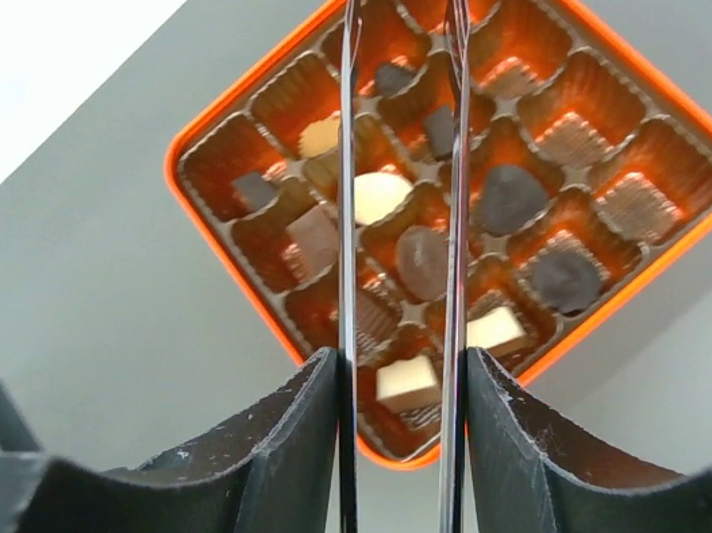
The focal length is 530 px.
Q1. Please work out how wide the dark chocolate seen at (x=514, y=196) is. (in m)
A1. Looks like 0.029 meters.

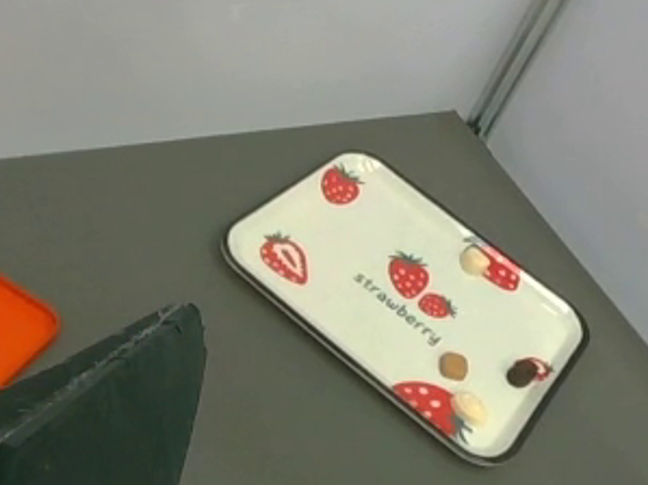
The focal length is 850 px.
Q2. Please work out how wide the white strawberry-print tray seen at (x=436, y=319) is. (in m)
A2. Looks like 0.350 meters.

